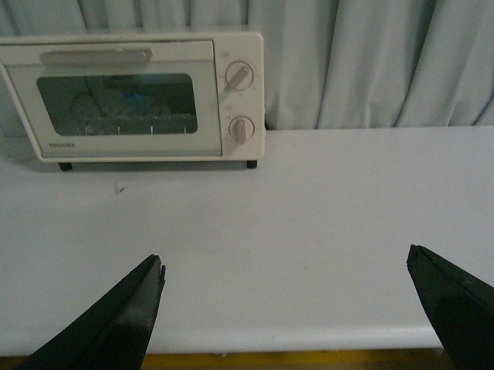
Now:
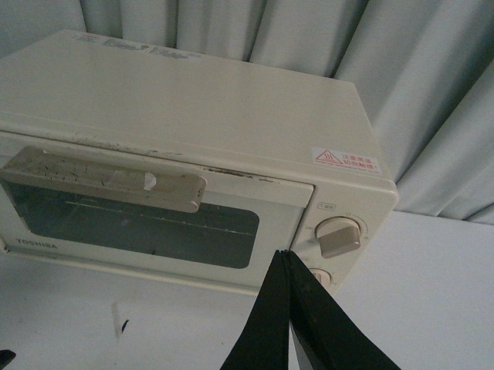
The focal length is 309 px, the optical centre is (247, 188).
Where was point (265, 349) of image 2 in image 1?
on the gripper
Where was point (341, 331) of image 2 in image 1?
on the gripper
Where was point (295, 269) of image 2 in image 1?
on the gripper
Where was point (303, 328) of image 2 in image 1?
on the gripper
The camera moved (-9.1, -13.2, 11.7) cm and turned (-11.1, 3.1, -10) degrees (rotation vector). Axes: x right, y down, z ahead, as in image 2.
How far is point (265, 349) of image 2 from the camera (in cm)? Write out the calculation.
Same point in image 1: it moves with the camera, so can't triangulate
Depth by eye ≈ 6.1 cm
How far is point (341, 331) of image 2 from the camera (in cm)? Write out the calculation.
Same point in image 1: it moves with the camera, so can't triangulate
Depth by eye ≈ 6.5 cm
